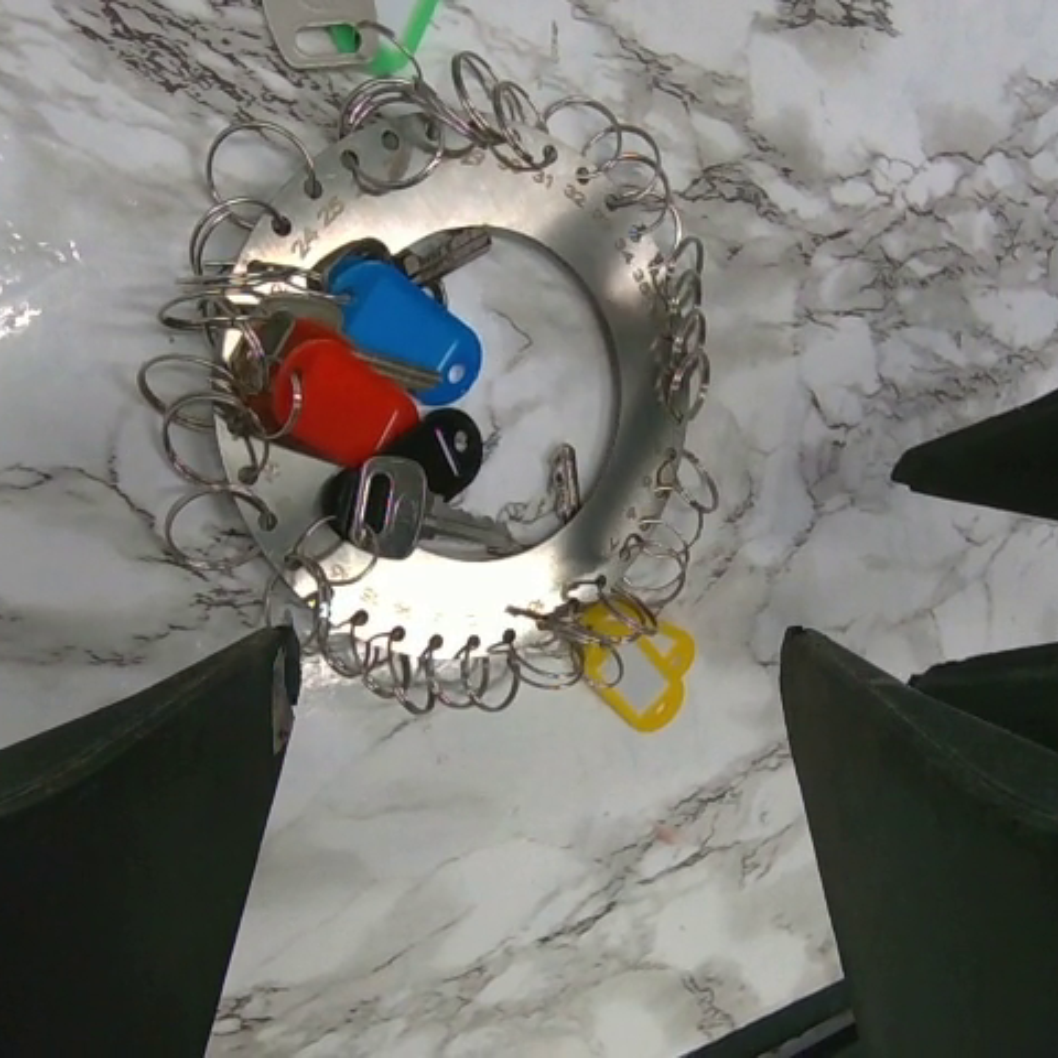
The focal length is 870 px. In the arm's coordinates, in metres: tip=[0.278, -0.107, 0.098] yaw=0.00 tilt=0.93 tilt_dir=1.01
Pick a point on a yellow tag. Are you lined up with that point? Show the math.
Yellow tag: pixel (638, 673)
Spot straight below the gripper: (359, 582)
Offset right in the image ≈ 0.092 m
Offset up in the image ≈ -0.039 m
Image right, in the arm's axes = (cos(yaw), sin(yaw)) = (cos(0.00), sin(0.00)) = (1.000, 0.000)
Image up, in the arm's axes = (-sin(yaw), cos(yaw)) = (0.000, 1.000)
Move = offset right * image right + offset up * image up = 0.092 * (1.000, 0.000) + (-0.039) * (0.000, 1.000) = (0.092, -0.039) m
Target = tip + move = (0.278, -0.107) + (0.092, -0.039) = (0.370, -0.146) m
Length of the move = sqrt(0.092^2 + (-0.039)^2) = 0.100 m
Lined up (within 0.02 m)? 0.100 >= 0.02, so no
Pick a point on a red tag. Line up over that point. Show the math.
Red tag: pixel (336, 406)
Spot straight below the gripper: (359, 582)
Offset right in the image ≈ -0.009 m
Offset up in the image ≈ 0.043 m
Image right, in the arm's axes = (cos(yaw), sin(yaw)) = (cos(0.00), sin(0.00)) = (1.000, 0.000)
Image up, in the arm's axes = (-sin(yaw), cos(yaw)) = (0.000, 1.000)
Move = offset right * image right + offset up * image up = -0.009 * (1.000, 0.000) + 0.043 * (0.000, 1.000) = (-0.009, 0.043) m
Target = tip + move = (0.278, -0.107) + (-0.009, 0.043) = (0.269, -0.064) m
Length of the move = sqrt((-0.009)^2 + 0.043^2) = 0.044 m
Lined up to begin with (within 0.02 m)? 0.044 >= 0.02, so no
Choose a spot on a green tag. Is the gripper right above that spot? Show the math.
Green tag: pixel (406, 34)
Spot straight below the gripper: (359, 582)
Offset right in the image ≈ 0.015 m
Offset up in the image ≈ 0.132 m
Image right, in the arm's axes = (cos(yaw), sin(yaw)) = (cos(0.00), sin(0.00)) = (1.000, 0.000)
Image up, in the arm's axes = (-sin(yaw), cos(yaw)) = (0.000, 1.000)
Move = offset right * image right + offset up * image up = 0.015 * (1.000, 0.000) + 0.132 * (0.000, 1.000) = (0.015, 0.132) m
Target = tip + move = (0.278, -0.107) + (0.015, 0.132) = (0.293, 0.025) m
Length of the move = sqrt(0.015^2 + 0.132^2) = 0.133 m
Lined up (within 0.02 m)? 0.133 >= 0.02, so no
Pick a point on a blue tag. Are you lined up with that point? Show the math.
Blue tag: pixel (408, 331)
Spot straight below the gripper: (359, 582)
Offset right in the image ≈ 0.010 m
Offset up in the image ≈ 0.061 m
Image right, in the arm's axes = (cos(yaw), sin(yaw)) = (cos(0.00), sin(0.00)) = (1.000, 0.000)
Image up, in the arm's axes = (-sin(yaw), cos(yaw)) = (0.000, 1.000)
Move = offset right * image right + offset up * image up = 0.010 * (1.000, 0.000) + 0.061 * (0.000, 1.000) = (0.010, 0.061) m
Target = tip + move = (0.278, -0.107) + (0.010, 0.061) = (0.288, -0.046) m
Length of the move = sqrt(0.010^2 + 0.061^2) = 0.062 m
Lined up (within 0.02 m)? 0.062 >= 0.02, so no
